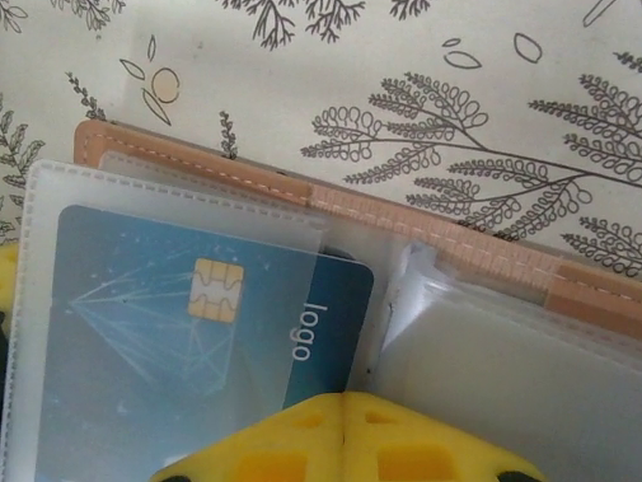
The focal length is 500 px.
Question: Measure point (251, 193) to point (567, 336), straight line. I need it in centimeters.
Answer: ~6.3 cm

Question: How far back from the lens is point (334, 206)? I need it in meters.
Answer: Estimated at 0.095 m.

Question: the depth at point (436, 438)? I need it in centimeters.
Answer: 7.2 cm.

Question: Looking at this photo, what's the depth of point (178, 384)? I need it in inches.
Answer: Its depth is about 3.6 in.

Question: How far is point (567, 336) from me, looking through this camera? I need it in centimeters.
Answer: Roughly 8.0 cm from the viewpoint.

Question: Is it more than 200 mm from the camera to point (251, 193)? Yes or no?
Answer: no

